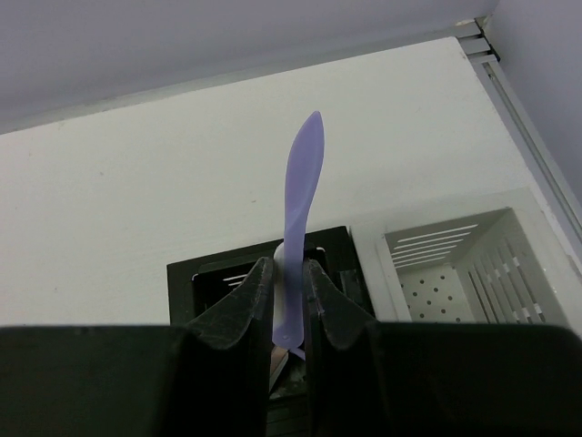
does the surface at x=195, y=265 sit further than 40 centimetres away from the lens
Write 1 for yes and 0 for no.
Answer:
0
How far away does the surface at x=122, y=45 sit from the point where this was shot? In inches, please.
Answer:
approx. 15.7 inches
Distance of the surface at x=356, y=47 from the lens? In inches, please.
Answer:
approx. 17.6 inches
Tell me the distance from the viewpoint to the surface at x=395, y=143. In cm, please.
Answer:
approx. 37.4 centimetres
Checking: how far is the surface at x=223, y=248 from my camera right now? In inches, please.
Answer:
approx. 13.6 inches
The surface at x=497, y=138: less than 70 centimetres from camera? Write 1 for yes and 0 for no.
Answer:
1
